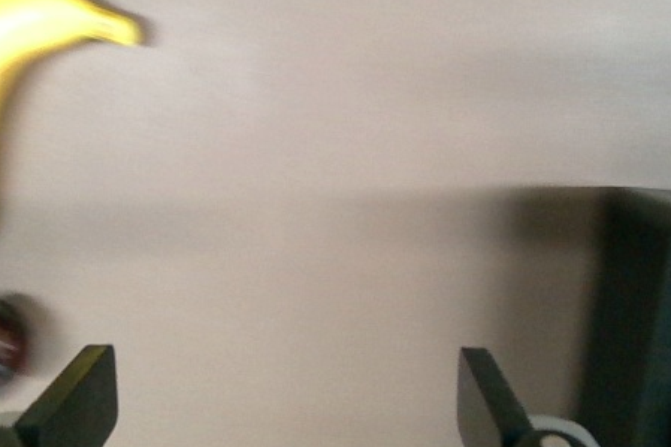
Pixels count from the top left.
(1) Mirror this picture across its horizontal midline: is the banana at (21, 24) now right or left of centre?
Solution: left
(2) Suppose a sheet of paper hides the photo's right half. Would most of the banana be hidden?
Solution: no
